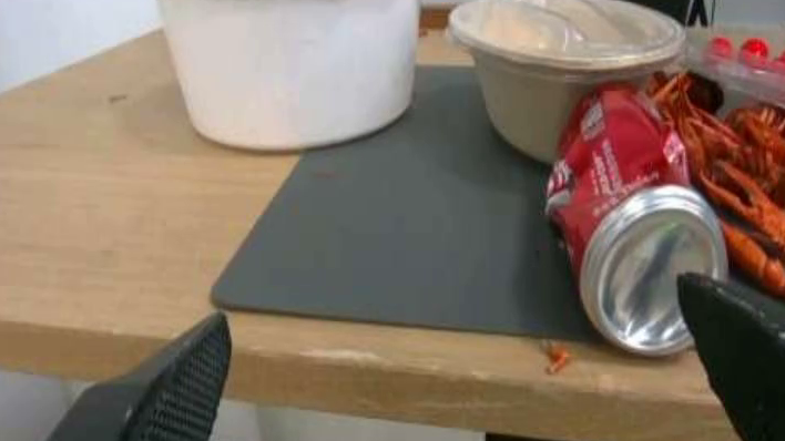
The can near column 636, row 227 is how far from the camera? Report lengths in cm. 19.7 cm.
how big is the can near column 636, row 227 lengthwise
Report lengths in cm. 12.6 cm.
